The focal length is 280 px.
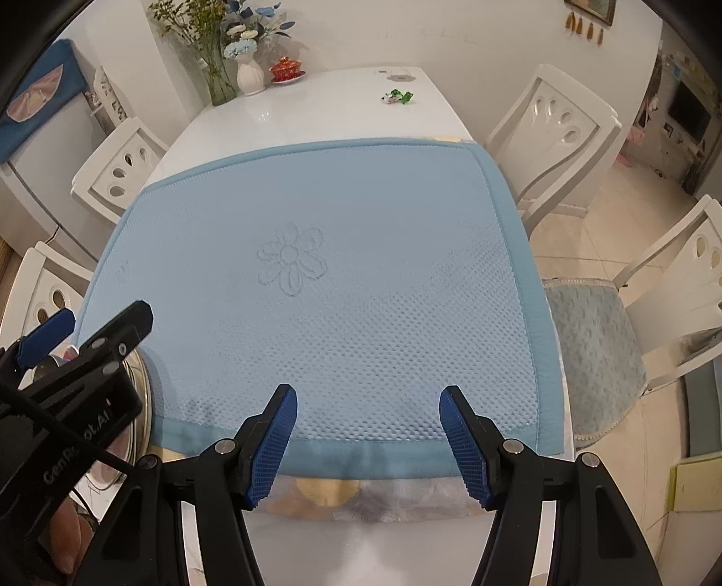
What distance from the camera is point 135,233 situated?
392 mm

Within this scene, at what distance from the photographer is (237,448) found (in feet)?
0.232

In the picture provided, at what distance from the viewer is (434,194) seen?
35.2 cm

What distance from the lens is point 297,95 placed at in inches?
24.49

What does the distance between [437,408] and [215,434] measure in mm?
215

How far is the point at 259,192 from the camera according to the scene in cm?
38.7

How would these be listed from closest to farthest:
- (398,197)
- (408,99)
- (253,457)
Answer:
(253,457), (398,197), (408,99)

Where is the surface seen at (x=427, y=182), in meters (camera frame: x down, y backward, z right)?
(-0.156, -0.365, 0.092)

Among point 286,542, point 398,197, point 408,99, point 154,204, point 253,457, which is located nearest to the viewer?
point 253,457

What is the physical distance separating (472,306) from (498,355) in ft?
0.185

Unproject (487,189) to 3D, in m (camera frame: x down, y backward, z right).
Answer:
(-0.152, -0.354, 0.179)

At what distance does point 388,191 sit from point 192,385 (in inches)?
13.28

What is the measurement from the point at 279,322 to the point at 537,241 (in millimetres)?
1347

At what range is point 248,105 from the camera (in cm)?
63.7

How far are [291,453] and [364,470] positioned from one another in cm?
6.7

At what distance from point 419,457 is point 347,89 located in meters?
0.809

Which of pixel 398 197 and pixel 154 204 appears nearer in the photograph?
pixel 398 197

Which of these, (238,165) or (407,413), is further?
(238,165)

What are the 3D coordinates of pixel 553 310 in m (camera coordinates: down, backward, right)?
(0.031, -0.554, 0.457)

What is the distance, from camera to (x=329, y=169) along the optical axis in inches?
15.59

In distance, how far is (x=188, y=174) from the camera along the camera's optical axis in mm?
452

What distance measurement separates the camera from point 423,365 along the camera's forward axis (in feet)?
0.806

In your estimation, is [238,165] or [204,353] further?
[238,165]
